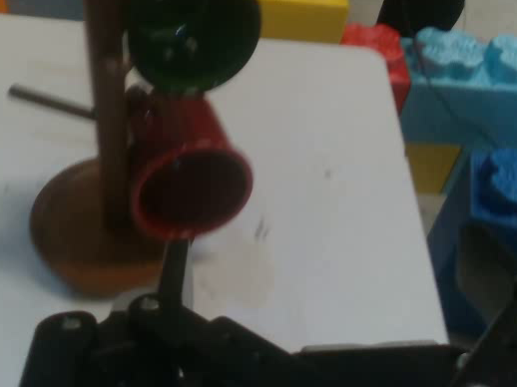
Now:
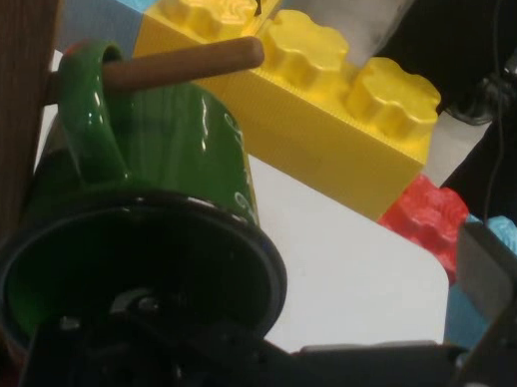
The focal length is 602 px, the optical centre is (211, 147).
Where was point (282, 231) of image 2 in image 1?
[261, 71]
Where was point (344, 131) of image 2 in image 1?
[280, 6]
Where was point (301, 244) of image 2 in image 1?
[277, 74]
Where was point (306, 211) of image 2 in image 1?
[272, 54]
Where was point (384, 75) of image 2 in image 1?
out of view
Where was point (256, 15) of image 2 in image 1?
out of view
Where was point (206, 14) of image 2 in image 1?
out of view
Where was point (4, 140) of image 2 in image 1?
out of view
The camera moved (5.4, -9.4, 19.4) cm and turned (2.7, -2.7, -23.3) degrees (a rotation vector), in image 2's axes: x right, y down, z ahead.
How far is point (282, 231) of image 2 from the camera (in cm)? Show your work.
In image 1: (261, 71)
Lens distortion: small
With the camera's turn undone = (261, 71) rotated by (-2.7, 2.7, 23.3) degrees = (309, 130)
Disparity in y = 130 - 231 = -101 px
Pixels from centre = 130 - 147 = -17 px
Depth = (focal length * move down - pixels from centre * move ahead) / disparity = (602 * (-9.4) - (-17) * 19.4) / (-101) = (-5658.8 - (-329.8)) / (-101) = -5329 / (-101) = 52.8 cm
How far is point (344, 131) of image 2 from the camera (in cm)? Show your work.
In image 1: (280, 6)
Lens distortion: small
With the camera's turn undone = (280, 6) rotated by (-2.7, 2.7, 23.3) degrees = (352, 78)
Disparity in y = 78 - 131 = -53 px
Pixels from centre = 78 - 147 = -69 px
Depth = (focal length * move down - pixels from centre * move ahead) / disparity = (602 * (-9.4) - (-69) * 19.4) / (-53) = (-5658.8 - (-1338.6)) / (-53) = -4320.2 / (-53) = 81.5 cm
